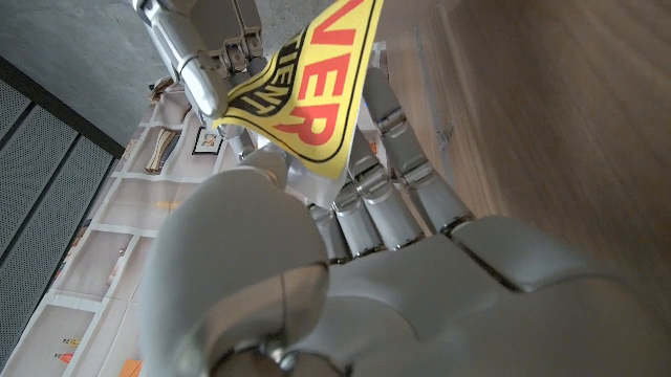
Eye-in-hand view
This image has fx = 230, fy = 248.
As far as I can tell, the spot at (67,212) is 44.4in from the camera.
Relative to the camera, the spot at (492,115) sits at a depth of 7.8in.
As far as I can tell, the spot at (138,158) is 29.0in from the camera.
